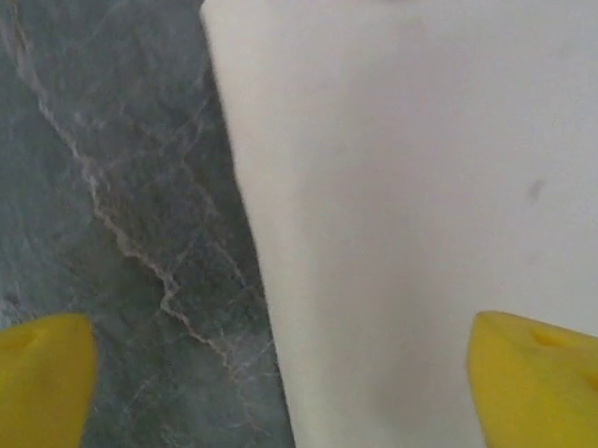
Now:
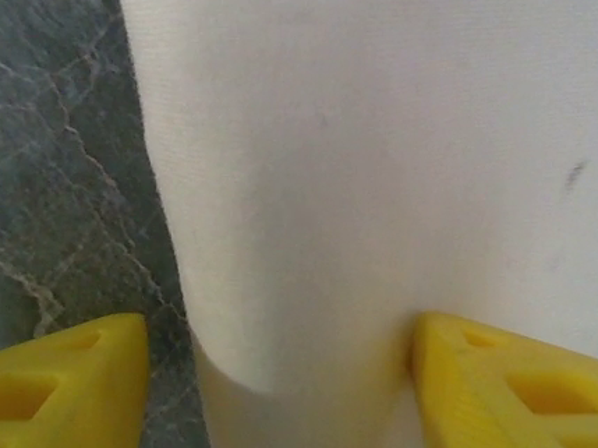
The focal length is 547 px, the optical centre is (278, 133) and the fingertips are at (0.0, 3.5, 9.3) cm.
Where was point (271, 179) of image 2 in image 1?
[312, 194]
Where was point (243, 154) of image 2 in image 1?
[292, 177]
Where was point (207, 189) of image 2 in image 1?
[274, 201]
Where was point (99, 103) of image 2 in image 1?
[202, 149]
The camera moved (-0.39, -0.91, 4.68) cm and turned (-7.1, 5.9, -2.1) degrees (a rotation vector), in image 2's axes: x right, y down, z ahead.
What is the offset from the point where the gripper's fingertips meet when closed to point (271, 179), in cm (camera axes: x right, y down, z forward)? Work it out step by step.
Match in image 1: (312, 194)
Lens distortion: small
Corrected for the turn = (312, 194) rotated by (7.1, -5.9, 2.1) degrees = (255, 126)
Shift in y = 126 - 179 = -53 px
Pixels from centre = 126 - 133 = -7 px
Depth = (focal length * move down - pixels from centre * move ahead) / shift = (547 * (-0.91) - (-7) * 4.68) / (-53) = (-497.77 - (-32.76)) / (-53) = -465.01 / (-53) = 8.8 cm
Right of the camera = (x - centre x) * depth / focal length = (271 - 278) * 8.8 / 547 = -0.1 cm
Down from the camera = (y - centre y) * depth / focal length = (179 - 133) * 8.8 / 547 = 0.7 cm
From the fingertips = (right, down, depth) - fingertips = (-0.1, 0.7, 8.8) - (0.0, 3.5, 9.3) = (-0.1, -2.8, -0.5) cm
Between the fingers? no
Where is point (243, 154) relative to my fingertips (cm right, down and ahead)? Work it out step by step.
Match in image 1: (292, 177)
Lens distortion: small
Corrected for the turn = (292, 177) rotated by (7.1, -5.9, 2.1) degrees = (235, 109)
Shift in y = 109 - 154 = -45 px
Pixels from centre = 109 - 133 = -24 px
Depth = (focal length * move down - pixels from centre * move ahead) / shift = (547 * (-0.91) - (-24) * 4.68) / (-45) = (-497.77 - (-112.32)) / (-45) = -385.45 / (-45) = 8.6 cm
Right of the camera = (x - centre x) * depth / focal length = (243 - 278) * 8.6 / 547 = -0.6 cm
Down from the camera = (y - centre y) * depth / focal length = (154 - 133) * 8.6 / 547 = 0.3 cm
From the fingertips = (right, down, depth) - fingertips = (-0.6, 0.3, 8.6) - (0.0, 3.5, 9.3) = (-0.6, -3.2, -0.7) cm
Between the fingers? no
